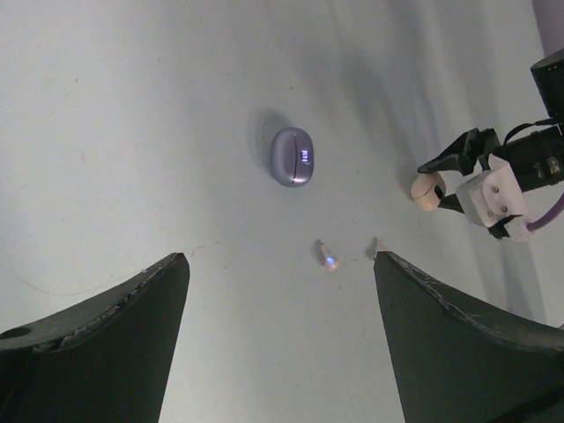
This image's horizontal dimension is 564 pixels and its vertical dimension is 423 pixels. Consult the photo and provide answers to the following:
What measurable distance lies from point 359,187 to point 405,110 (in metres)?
0.14

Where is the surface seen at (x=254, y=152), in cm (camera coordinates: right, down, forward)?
(-2.9, -6.2, 40.0)

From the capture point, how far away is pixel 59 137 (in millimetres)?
316

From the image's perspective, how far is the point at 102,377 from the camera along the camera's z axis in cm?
8.7

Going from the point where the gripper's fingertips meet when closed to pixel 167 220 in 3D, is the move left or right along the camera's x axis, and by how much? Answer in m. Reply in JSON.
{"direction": "left", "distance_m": 0.105}

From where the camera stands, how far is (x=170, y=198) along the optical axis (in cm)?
35.5

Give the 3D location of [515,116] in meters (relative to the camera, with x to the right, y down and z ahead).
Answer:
(0.398, -0.162, 0.639)

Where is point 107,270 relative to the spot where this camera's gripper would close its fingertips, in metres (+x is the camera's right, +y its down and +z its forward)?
(-0.149, 0.031, 0.175)

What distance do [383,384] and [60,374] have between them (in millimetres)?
455

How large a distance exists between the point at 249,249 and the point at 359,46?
0.983 ft

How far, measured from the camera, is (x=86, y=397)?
8.0cm

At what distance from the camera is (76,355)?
7.6cm

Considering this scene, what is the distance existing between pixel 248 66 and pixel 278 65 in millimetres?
38

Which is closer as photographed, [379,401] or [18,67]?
[18,67]

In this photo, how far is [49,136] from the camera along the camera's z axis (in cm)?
31.3

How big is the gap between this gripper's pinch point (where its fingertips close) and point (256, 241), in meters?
0.24

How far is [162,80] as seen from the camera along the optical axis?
36.1 cm

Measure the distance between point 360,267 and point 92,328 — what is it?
15.68 inches

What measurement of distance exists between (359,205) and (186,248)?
0.21m

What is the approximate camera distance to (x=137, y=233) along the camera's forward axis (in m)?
0.34

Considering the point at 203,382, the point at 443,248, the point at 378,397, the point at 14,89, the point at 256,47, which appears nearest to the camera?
the point at 14,89

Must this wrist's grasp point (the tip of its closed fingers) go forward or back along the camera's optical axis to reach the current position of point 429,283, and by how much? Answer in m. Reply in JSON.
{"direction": "back", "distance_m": 0.042}

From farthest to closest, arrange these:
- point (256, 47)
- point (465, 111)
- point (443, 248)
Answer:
point (465, 111) > point (443, 248) > point (256, 47)

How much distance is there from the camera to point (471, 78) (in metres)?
0.59

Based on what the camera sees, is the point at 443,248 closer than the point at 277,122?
No

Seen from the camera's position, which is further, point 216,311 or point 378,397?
point 378,397

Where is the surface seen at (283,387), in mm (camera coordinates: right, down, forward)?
(1, 182, 392)
